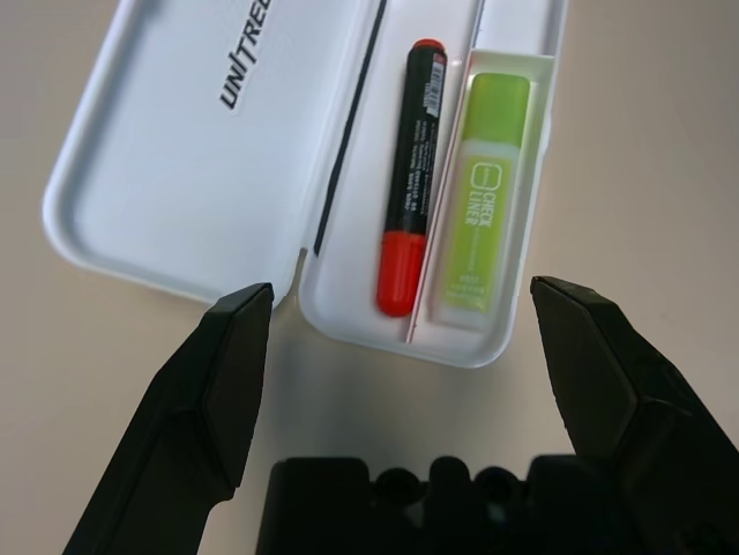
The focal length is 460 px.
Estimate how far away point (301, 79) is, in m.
0.196
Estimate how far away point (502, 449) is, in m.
0.173
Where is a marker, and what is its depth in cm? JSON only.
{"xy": [404, 237], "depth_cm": 18.4}
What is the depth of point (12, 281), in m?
0.214
